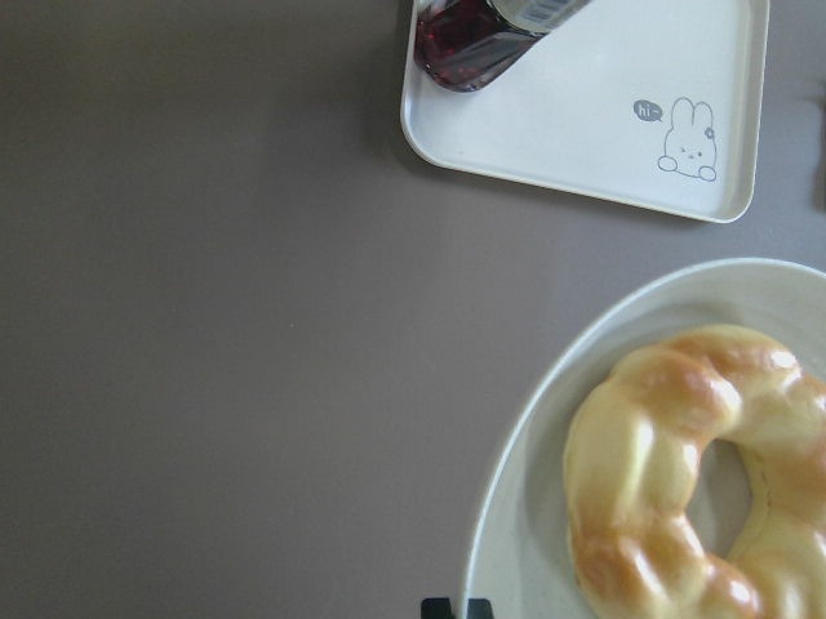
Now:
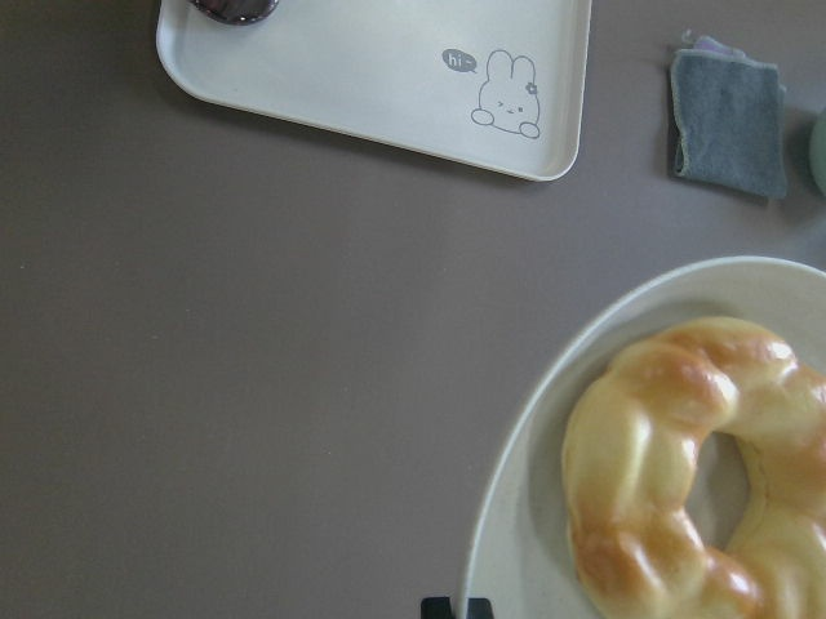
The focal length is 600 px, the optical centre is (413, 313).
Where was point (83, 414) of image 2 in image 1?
[342, 452]
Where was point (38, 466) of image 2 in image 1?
[308, 498]
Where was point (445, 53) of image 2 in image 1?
[636, 104]
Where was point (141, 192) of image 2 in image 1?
[384, 252]
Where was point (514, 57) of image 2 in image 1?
[695, 104]
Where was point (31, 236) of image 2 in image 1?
[299, 296]
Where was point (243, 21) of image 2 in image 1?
[470, 89]
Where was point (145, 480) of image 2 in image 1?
[390, 507]
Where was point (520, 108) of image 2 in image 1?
[700, 153]
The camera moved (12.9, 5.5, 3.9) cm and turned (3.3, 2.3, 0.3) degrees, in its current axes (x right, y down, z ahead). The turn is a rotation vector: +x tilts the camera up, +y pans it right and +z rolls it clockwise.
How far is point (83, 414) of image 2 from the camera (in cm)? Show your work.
Match in image 1: (342, 452)
Lens distortion: small
Corrected for the turn = (342, 452) rotated by (-3.3, -2.3, -0.3) degrees = (317, 490)
Parallax in x = 317 - 83 = 234 px
Pixels from centre = 317 - 413 = -96 px
Depth = (focal length * move right - pixels from centre * move ahead) / parallax = (600 * 12.9 - (-96) * 3.9) / 234 = (7740 - (-374.4)) / 234 = 8114.4 / 234 = 34.7 cm
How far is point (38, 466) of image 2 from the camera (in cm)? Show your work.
Match in image 1: (308, 498)
Lens distortion: small
Corrected for the turn = (308, 498) rotated by (-3.3, -2.3, -0.3) degrees = (282, 539)
Parallax in x = 282 - 38 = 244 px
Pixels from centre = 282 - 413 = -131 px
Depth = (focal length * move right - pixels from centre * move ahead) / parallax = (600 * 12.9 - (-131) * 3.9) / 244 = (7740 - (-510.9)) / 244 = 8250.9 / 244 = 33.8 cm
